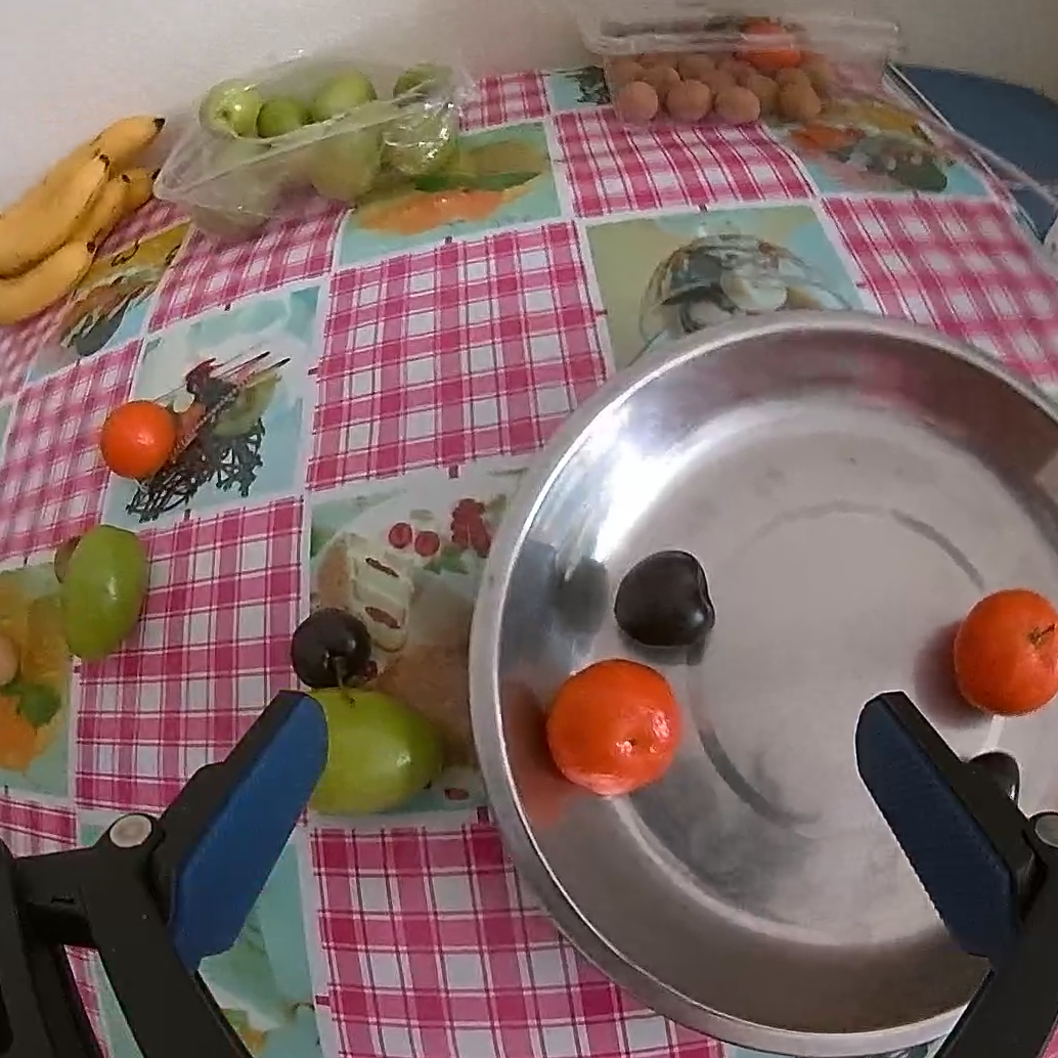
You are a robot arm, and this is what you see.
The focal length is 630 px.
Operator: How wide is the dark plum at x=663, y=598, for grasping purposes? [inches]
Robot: 1.2 in
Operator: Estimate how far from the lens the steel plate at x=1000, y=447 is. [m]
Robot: 0.197 m
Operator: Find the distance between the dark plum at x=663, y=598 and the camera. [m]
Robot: 0.177 m
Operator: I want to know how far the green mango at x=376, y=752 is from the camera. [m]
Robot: 0.157 m
